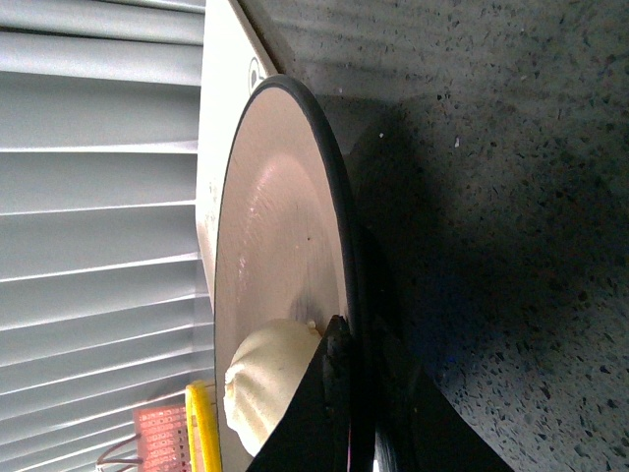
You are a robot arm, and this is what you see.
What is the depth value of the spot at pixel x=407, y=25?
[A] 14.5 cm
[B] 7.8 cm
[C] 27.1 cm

A

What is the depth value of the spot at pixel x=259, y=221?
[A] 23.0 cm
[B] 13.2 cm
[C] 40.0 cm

A

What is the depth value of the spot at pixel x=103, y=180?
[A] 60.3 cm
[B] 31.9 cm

A

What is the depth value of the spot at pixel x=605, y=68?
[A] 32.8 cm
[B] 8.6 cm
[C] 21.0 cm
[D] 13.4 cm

B

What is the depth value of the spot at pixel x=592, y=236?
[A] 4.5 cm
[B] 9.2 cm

B

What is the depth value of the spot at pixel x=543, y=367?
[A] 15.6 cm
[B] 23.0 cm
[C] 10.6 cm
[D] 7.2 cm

C

